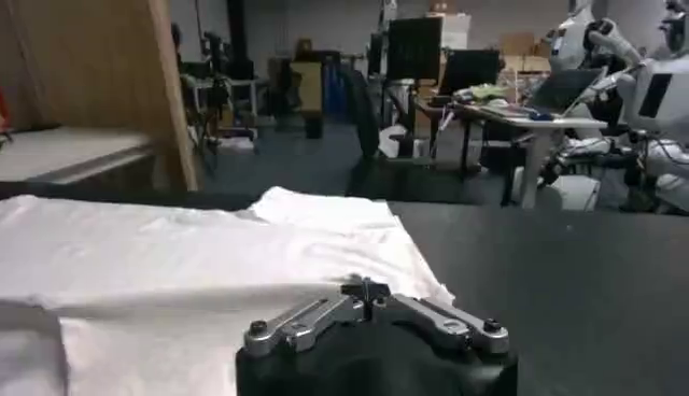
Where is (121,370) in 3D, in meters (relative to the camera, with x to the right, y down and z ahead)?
(-0.151, 0.112, 0.232)

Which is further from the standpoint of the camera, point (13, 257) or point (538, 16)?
point (538, 16)

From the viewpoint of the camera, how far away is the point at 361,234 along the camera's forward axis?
0.425 meters

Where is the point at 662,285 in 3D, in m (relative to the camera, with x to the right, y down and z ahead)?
(0.302, 0.079, 0.332)

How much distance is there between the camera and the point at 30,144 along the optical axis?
0.940 metres

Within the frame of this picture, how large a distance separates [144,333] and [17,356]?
80 millimetres

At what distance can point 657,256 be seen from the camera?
0.385 meters

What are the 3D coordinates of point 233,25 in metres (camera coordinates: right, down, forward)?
(-2.189, -3.397, 6.668)

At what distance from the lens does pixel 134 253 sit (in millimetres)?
383

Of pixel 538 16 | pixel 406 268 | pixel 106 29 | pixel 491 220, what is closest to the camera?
pixel 406 268

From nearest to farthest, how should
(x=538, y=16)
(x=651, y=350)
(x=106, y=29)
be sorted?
(x=651, y=350), (x=106, y=29), (x=538, y=16)

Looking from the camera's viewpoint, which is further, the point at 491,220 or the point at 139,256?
the point at 491,220

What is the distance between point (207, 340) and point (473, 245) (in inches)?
11.66

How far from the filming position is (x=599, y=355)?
251 mm

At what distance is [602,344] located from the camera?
0.852 feet

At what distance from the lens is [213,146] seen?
4214mm

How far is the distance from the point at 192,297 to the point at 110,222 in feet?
0.793

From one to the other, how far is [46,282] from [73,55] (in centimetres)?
134.7

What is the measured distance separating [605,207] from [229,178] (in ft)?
10.536

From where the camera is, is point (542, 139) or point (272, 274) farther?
point (542, 139)

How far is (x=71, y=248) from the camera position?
393 mm

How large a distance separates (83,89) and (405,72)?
164.9 cm

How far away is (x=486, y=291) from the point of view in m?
0.325
